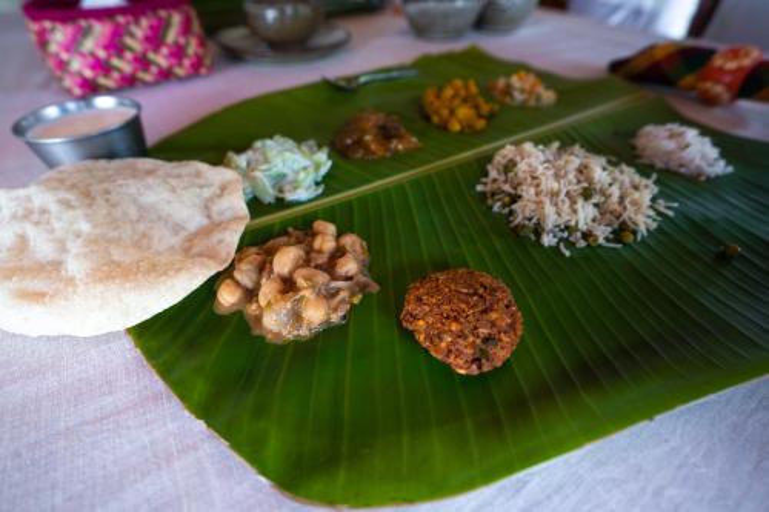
true width of the fried patty:
55 mm
true length of the plain white rice portion at (x=569, y=196):
115 mm
the brown curry portion at (x=297, y=282) estimated length:
80 mm
real length of the metal bowl at (x=85, y=143):
79 mm
